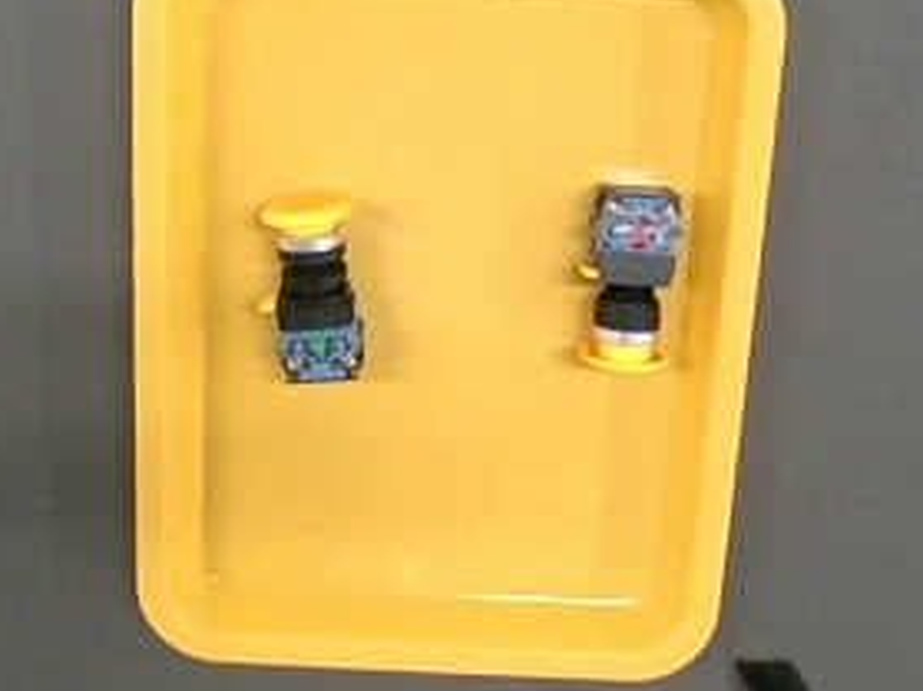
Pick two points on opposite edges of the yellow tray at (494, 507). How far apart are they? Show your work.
Physical size ≈ 26.4 cm
Opposite edges: (136, 285), (753, 315)
Size in the image = √((753 - 136)² + (315 - 285)²) = 618 px
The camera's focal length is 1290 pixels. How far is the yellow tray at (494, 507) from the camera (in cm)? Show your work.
Depth = focal length · physical size / size in the image = 1290 · 26.4 / 618 = 55.1 cm
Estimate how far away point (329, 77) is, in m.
0.55
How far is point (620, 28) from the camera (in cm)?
54.4
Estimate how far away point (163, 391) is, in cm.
56.2
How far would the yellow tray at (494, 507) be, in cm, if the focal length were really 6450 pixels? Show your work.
Depth = focal length · physical size / size in the image = 6450 · 26.4 / 618 = 275.5 cm
